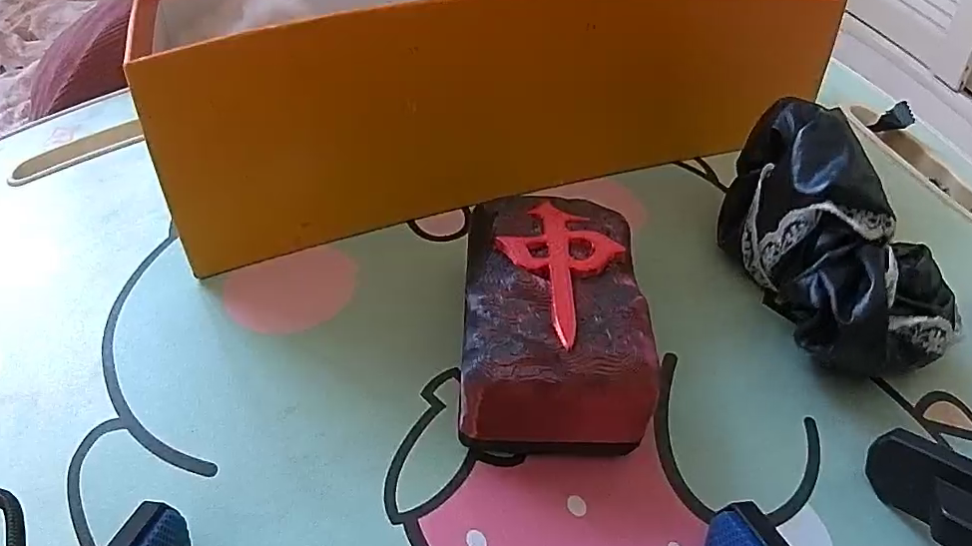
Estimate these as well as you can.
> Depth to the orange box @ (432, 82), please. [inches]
6.0 in.
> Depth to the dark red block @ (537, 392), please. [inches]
4.6 in.
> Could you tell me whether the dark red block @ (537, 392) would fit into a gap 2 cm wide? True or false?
False.
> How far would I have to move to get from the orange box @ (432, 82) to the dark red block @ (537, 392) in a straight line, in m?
0.088 m.
